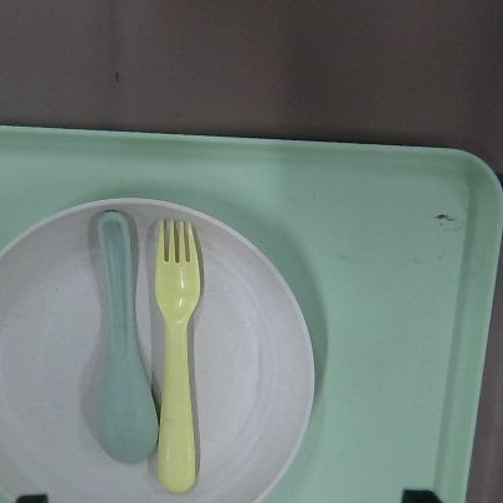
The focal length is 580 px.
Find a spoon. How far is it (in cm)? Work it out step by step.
Location: (128, 415)
Edges: (127, 219), (127, 462)
Size in the image = 462 - 219 = 243 px
Physical size ≈ 14.6 cm
Depth = focal length × physical size / size in the image = 580 × 14.6 / 243 = 34.8 cm
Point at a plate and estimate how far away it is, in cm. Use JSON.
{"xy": [29, 348], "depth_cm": 33.8}
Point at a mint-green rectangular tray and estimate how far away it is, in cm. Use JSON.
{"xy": [381, 235], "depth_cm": 33.4}
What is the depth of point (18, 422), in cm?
34.6
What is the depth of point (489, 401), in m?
0.351
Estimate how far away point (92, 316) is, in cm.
33.6
